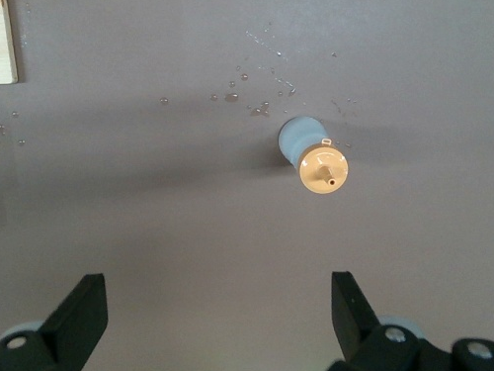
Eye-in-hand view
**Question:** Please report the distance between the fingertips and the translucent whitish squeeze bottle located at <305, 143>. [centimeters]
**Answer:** About 31.5 centimeters straight-line.

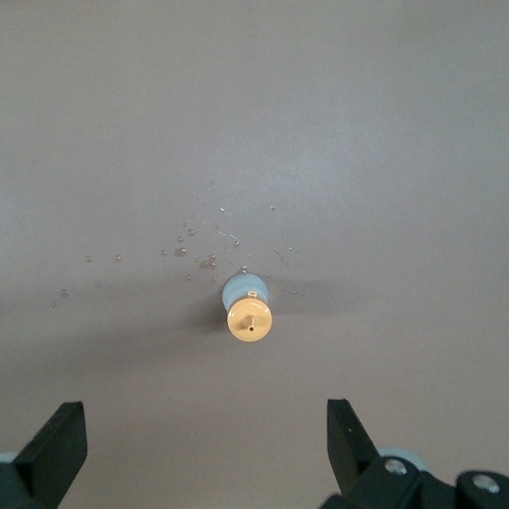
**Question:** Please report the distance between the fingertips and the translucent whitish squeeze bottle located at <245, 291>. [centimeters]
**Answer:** About 36.8 centimeters straight-line.

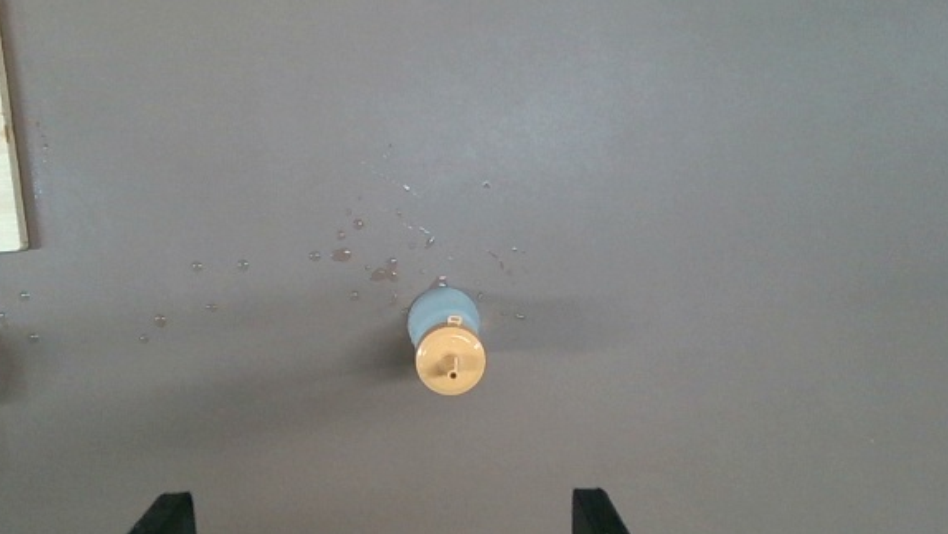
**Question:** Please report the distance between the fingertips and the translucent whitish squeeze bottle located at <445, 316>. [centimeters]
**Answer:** About 36.2 centimeters straight-line.

